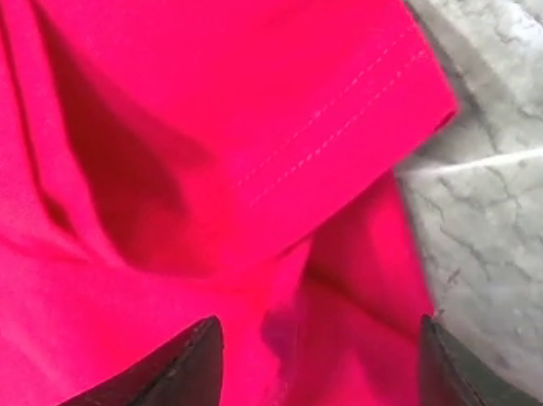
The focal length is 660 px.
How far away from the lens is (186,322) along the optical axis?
0.186 m

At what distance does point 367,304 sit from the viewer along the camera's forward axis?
172mm

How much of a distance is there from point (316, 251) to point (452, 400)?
0.261 ft

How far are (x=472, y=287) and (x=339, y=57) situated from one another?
69 millimetres

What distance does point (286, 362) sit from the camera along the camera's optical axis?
0.167 metres

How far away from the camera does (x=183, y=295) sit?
0.184 metres

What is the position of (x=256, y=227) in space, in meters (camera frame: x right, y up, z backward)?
(-0.003, -0.006, -0.156)

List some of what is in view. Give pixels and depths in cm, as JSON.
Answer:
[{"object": "sleeve", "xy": [294, 108], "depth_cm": 15.1}]

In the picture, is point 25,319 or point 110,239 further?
point 25,319

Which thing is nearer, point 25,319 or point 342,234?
point 342,234

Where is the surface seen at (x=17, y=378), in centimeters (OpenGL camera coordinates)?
(-10.0, -7.0, -26.4)

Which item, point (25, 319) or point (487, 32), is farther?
point (25, 319)

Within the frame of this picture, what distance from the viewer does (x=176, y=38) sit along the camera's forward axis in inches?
5.81

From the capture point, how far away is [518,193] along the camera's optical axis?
15.1 cm

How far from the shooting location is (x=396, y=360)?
170 millimetres

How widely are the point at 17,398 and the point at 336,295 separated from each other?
0.541 feet

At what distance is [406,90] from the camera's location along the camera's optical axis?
0.139 m

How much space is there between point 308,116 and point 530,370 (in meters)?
0.090
